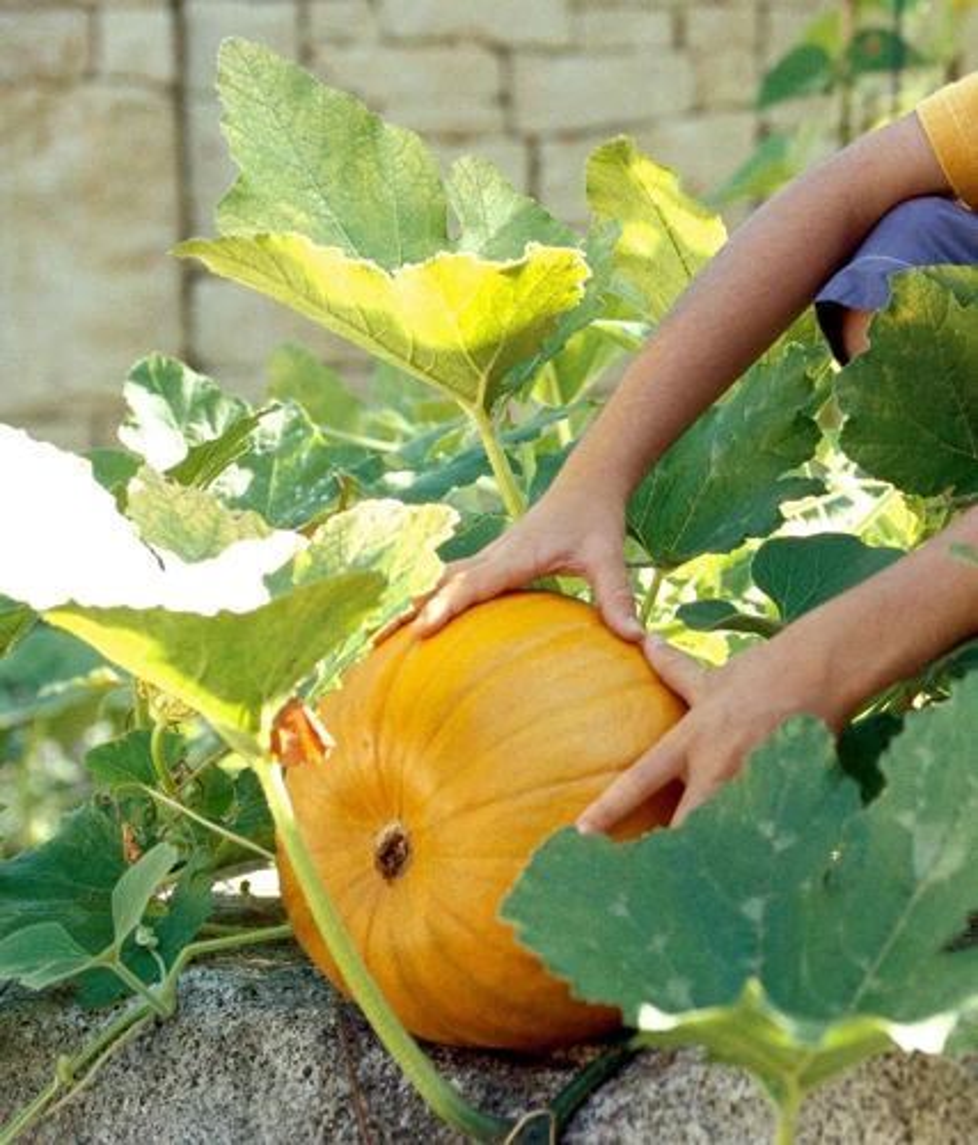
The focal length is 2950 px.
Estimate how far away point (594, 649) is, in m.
1.773
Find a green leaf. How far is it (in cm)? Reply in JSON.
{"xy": [415, 303], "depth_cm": 184.0}
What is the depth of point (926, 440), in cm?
182.0
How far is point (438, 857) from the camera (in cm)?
171.4
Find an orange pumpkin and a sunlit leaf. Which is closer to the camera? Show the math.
Orange pumpkin: at (468, 804), depth ~ 171.1 cm
Sunlit leaf: at (731, 466), depth ~ 191.7 cm
Compare the depths: 171.1 < 191.7
Closer: orange pumpkin
